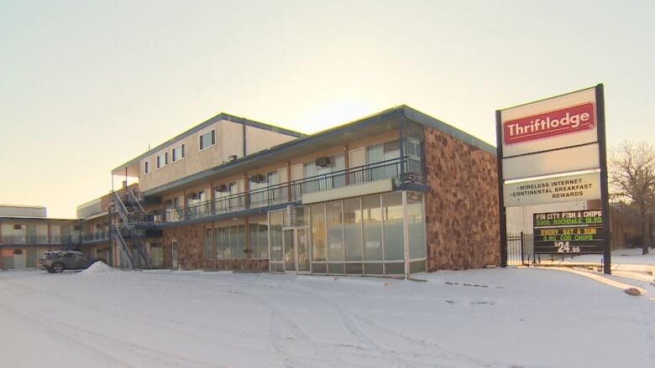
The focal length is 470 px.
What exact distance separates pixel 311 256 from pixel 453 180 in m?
6.43

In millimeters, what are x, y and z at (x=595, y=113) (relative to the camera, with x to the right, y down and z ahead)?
(8863, -2330, 15500)

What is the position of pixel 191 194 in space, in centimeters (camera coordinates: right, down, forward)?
(-889, 66, 3058)

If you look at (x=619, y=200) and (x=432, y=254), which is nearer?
(x=432, y=254)

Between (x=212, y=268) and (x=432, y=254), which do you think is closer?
(x=432, y=254)

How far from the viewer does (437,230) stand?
56.0 feet

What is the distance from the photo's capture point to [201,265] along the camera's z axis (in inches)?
1115

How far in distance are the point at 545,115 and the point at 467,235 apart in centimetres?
551

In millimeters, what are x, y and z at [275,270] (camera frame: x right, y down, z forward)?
(-2332, 3905, 21188)

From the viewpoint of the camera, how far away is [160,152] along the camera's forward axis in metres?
34.1

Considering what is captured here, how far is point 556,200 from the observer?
16516mm

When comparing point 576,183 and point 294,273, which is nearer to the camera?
point 576,183

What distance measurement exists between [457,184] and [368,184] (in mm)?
4389

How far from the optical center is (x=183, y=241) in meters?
30.6

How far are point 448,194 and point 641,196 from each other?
87.4 feet

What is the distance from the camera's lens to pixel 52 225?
53875 millimetres

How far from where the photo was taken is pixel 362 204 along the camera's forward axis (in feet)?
56.2

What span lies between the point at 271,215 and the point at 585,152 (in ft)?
42.5

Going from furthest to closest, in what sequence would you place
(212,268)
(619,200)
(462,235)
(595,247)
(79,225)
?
(79,225)
(619,200)
(212,268)
(462,235)
(595,247)

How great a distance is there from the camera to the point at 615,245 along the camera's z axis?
38969 mm

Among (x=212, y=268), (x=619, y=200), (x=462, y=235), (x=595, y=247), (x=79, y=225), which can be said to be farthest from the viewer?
(x=79, y=225)

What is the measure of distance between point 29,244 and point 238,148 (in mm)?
36953

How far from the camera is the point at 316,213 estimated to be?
19.0 metres
